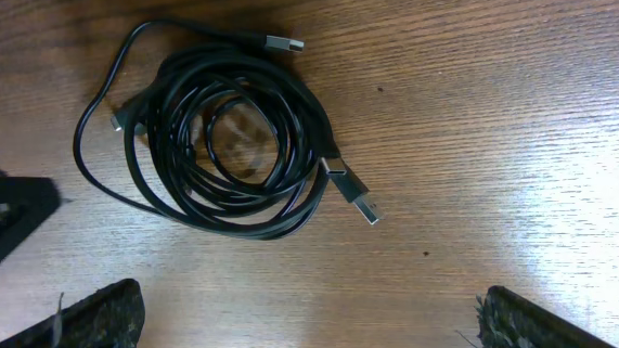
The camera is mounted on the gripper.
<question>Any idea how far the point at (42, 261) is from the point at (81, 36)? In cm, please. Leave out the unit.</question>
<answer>20.0</answer>
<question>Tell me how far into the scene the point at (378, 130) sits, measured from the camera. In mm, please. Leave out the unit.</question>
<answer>175</answer>
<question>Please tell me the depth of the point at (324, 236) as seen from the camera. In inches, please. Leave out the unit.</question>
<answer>8.4</answer>
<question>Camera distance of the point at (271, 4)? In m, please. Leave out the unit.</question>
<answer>0.158</answer>
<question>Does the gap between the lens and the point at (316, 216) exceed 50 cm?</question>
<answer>No.</answer>
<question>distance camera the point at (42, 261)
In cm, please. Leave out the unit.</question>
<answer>28.7</answer>
